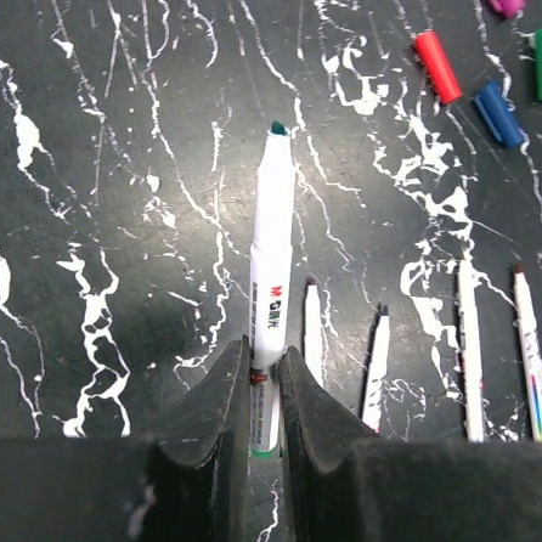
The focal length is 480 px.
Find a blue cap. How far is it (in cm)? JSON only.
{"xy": [491, 103], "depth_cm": 28.4}
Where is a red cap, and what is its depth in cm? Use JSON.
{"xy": [429, 49], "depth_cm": 27.5}
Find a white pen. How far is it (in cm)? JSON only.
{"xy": [272, 248], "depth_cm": 10.8}
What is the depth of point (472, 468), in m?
0.033
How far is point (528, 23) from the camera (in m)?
0.296
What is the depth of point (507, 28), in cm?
29.4
